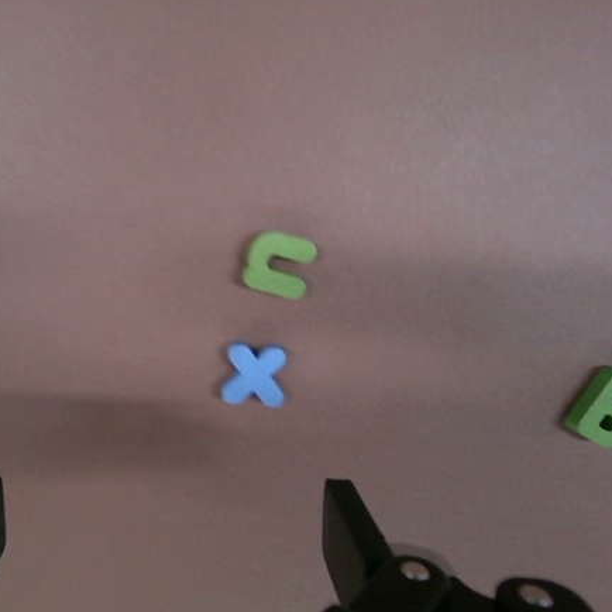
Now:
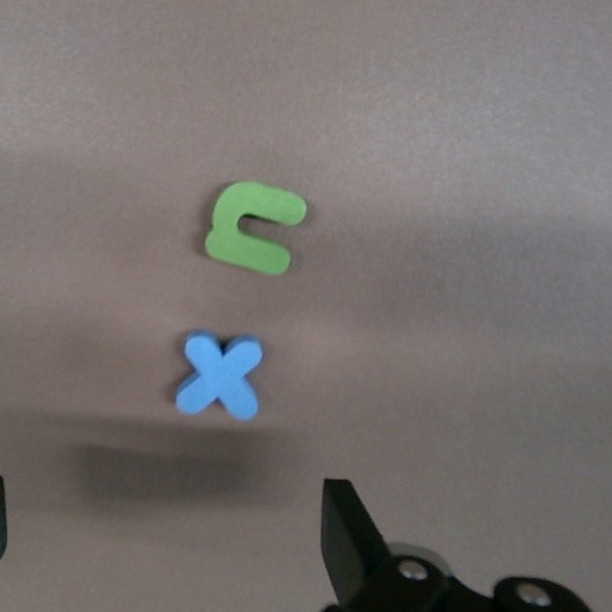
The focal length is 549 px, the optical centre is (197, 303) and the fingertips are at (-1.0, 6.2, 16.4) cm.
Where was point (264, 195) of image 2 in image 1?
[285, 241]
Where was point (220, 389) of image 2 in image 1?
[255, 384]
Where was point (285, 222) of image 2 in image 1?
[300, 260]
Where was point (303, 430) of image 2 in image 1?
[318, 415]
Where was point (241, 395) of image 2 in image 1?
[271, 389]
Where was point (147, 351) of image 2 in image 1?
[199, 357]
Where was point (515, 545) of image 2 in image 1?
[475, 502]
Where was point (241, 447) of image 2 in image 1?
[271, 428]
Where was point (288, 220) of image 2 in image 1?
[302, 259]
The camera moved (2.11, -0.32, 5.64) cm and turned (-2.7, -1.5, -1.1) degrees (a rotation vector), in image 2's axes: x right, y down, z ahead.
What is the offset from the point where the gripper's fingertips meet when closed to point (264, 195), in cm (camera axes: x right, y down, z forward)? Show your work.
Match in image 1: (285, 241)
Lens distortion: small
Corrected for the turn = (285, 241) rotated by (2.7, 1.5, 1.1) degrees = (302, 216)
Shift in x = 302 - 264 = 38 px
Pixels from centre = 302 - 197 = 105 px
Depth = (focal length × move right - pixels from centre × move ahead) / shift = (549 × 2.11 - 105 × 5.64) / 38 = (1158.39 - 592.2) / 38 = 566.19 / 38 = 14.9 cm
Right of the camera = (x - centre x) × depth / focal length = (264 - 197) × 14.9 / 549 = 1.8 cm
Down from the camera = (y - centre y) × depth / focal length = (195 - 303) × 14.9 / 549 = -2.9 cm
Offset = (right, down, depth) - fingertips = (1.8, -2.9, 14.9) - (-1.0, 6.2, 16.4) = (2.8, -9.1, -1.5) cm
Between the fingers? no
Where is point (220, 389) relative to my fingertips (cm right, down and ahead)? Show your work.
Match in image 1: (255, 384)
Lens distortion: small
Corrected for the turn = (255, 384) rotated by (2.7, 1.5, 1.1) degrees = (268, 359)
Shift in x = 268 - 220 = 48 px
Pixels from centre = 268 - 197 = 71 px
Depth = (focal length × move right - pixels from centre × move ahead) / shift = (549 × 2.11 - 71 × 5.64) / 48 = (1158.39 - 400.44) / 48 = 757.95 / 48 = 15.8 cm
Right of the camera = (x - centre x) × depth / focal length = (220 - 197) × 15.8 / 549 = 0.7 cm
Down from the camera = (y - centre y) × depth / focal length = (389 - 303) × 15.8 / 549 = 2.5 cm
Offset = (right, down, depth) - fingertips = (0.7, 2.5, 15.8) - (-1.0, 6.2, 16.4) = (1.7, -3.7, -0.6) cm
Between the fingers? no
